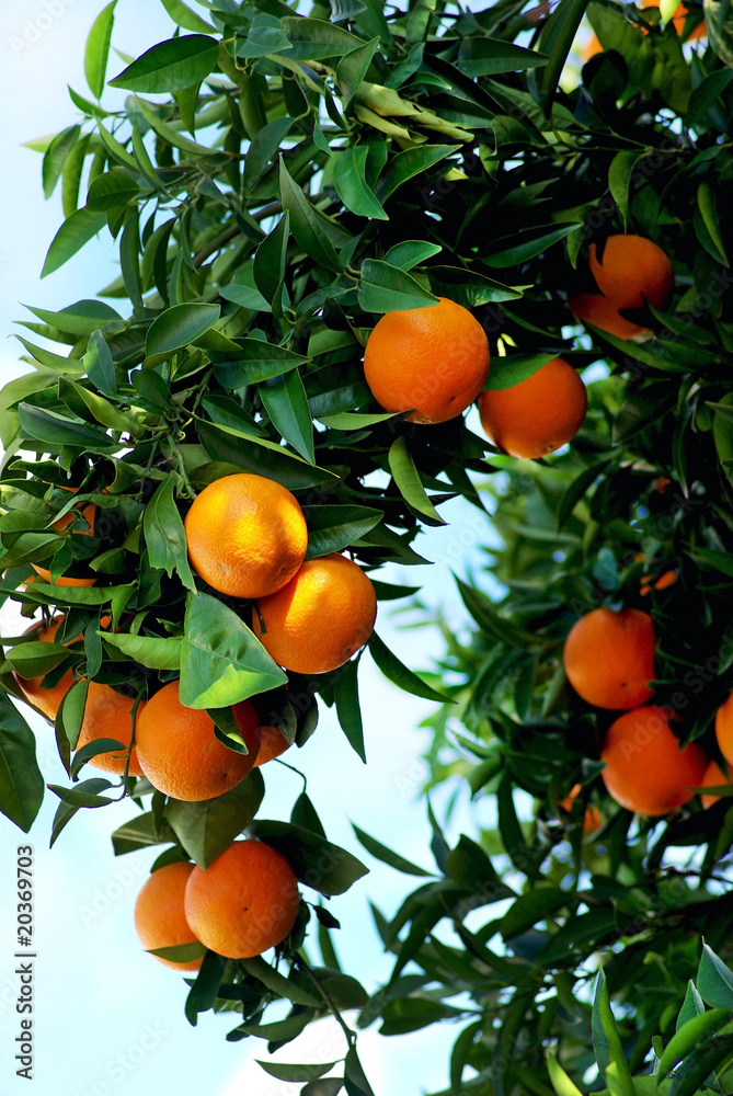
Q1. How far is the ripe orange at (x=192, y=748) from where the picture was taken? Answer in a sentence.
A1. The ripe orange at (x=192, y=748) is at a depth of 90.6cm.

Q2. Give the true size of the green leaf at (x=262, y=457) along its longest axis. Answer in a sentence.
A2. Physically, the green leaf at (x=262, y=457) is about 8.6cm in length.

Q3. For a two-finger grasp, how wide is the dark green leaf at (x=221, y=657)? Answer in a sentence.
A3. The dark green leaf at (x=221, y=657) measures 4.6cm across.

